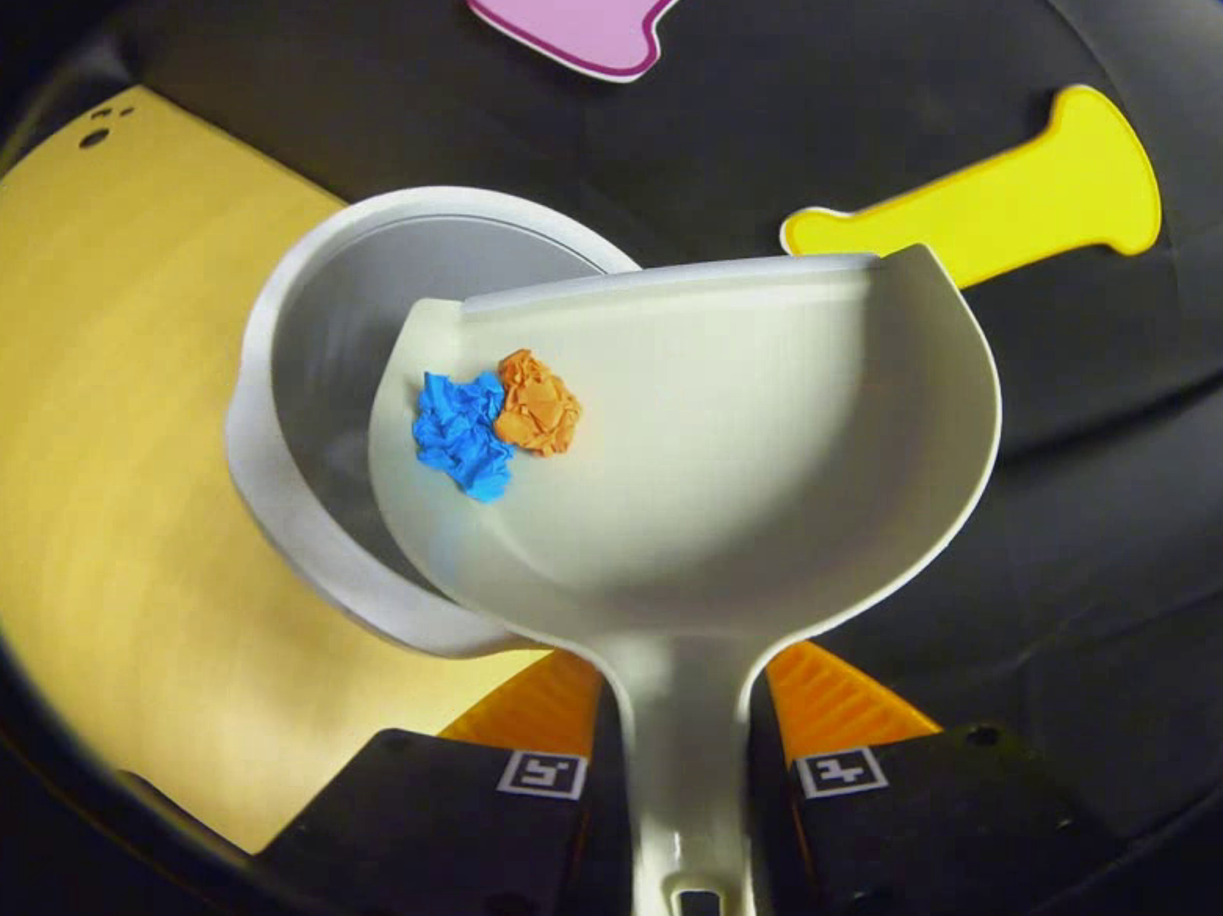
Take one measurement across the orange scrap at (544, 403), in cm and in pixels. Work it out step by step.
Physical span ≈ 2.9 cm
Endpoints: (504, 401), (581, 406)
Span in the image = √((581 − 504)² + (406 − 401)²) = 77 px
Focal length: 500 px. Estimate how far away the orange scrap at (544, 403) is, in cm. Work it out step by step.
Depth = focal length × physical span / span in the image = 500 × 2.9 / 77 = 18.8 cm
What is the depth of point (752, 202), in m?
0.337
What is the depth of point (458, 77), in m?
0.263
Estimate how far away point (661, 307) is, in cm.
18.9
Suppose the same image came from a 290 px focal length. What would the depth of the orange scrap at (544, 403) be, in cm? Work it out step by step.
Depth = focal length × physical span / span in the image = 290 × 2.9 / 77 = 10.9 cm
